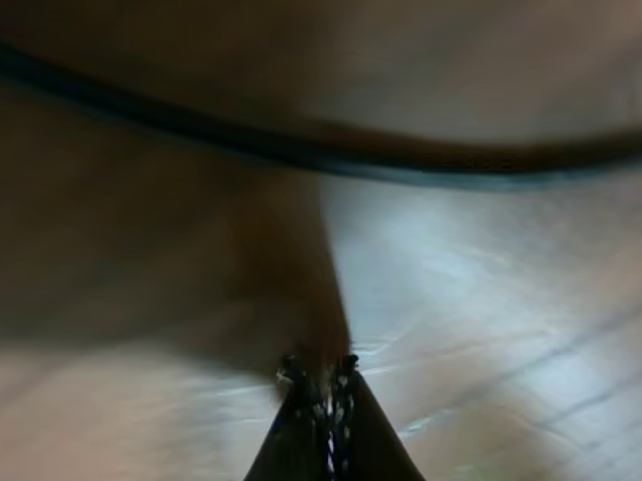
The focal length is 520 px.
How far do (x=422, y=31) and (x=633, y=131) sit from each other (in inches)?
1.61

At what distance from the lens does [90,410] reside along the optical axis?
95 millimetres

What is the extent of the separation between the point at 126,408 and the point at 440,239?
0.066 metres

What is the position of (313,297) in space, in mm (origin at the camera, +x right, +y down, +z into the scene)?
(-1, 10, 91)

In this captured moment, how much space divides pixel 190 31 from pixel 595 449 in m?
0.130

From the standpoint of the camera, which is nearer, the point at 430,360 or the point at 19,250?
the point at 19,250

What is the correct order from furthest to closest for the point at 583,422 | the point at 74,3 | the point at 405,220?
1. the point at 583,422
2. the point at 405,220
3. the point at 74,3

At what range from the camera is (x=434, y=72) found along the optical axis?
7.4 centimetres

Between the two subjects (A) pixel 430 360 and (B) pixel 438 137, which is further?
(A) pixel 430 360

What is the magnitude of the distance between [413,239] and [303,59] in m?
0.035

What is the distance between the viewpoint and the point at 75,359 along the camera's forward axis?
0.089 m

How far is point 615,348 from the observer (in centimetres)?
11.0

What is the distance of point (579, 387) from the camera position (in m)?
0.114

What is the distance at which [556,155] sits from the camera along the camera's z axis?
8.4cm

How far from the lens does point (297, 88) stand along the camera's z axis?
0.238ft

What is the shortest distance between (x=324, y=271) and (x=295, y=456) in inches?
1.25

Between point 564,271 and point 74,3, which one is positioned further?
point 564,271

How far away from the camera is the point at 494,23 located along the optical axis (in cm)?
7.2

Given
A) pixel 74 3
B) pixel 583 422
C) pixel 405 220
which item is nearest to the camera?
pixel 74 3

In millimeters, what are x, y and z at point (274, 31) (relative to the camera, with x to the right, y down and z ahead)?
(-6, -28, 68)

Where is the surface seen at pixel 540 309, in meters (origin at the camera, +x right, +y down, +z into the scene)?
(0.043, 0.013, 0.101)

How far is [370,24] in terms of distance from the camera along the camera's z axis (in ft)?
0.229

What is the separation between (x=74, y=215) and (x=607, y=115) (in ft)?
0.277
